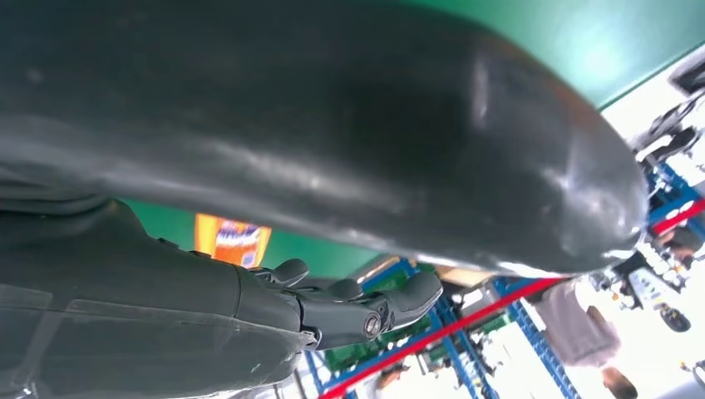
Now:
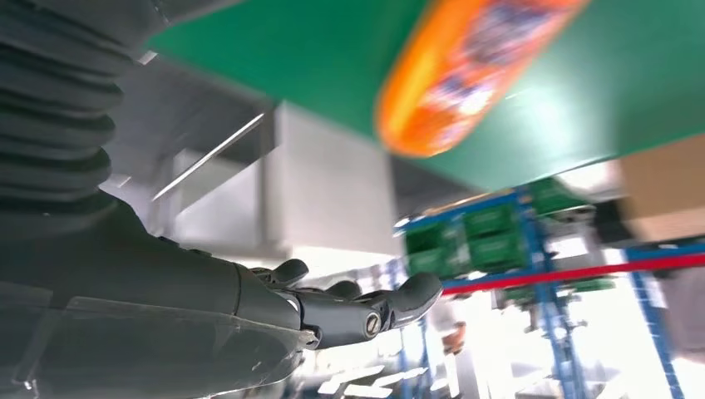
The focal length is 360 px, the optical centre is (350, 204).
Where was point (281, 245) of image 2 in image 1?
hidden
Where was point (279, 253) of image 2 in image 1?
hidden
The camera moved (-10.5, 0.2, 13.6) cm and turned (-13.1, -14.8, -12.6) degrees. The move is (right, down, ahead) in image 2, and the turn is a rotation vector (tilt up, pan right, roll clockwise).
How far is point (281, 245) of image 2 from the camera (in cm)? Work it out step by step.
Same point in image 1: hidden, so can't triangulate
Estimated depth: about 107.0 cm
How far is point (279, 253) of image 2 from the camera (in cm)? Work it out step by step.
Same point in image 1: hidden, so can't triangulate
Estimated depth: about 108.0 cm
